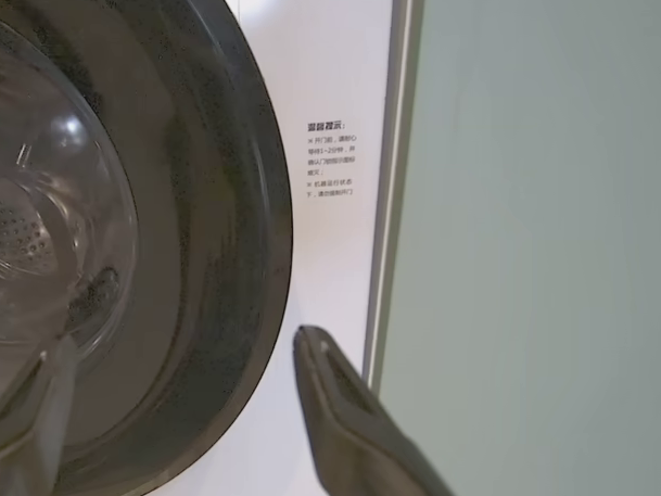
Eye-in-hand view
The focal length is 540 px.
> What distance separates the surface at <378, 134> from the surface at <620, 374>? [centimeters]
The surface at <378, 134> and the surface at <620, 374> sit about 26.7 centimeters from each other.
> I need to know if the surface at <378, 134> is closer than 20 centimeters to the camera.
No.
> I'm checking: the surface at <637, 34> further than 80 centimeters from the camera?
No.
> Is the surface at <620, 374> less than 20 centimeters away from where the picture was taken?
No.
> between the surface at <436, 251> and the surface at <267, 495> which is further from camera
Checking the surface at <436, 251> against the surface at <267, 495>, the farther from the camera turns out to be the surface at <267, 495>.
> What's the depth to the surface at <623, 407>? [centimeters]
The surface at <623, 407> sits 45.5 centimeters from the camera.
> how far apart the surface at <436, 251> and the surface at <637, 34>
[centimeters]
Between the surface at <436, 251> and the surface at <637, 34>, the distance is 15.5 centimeters.
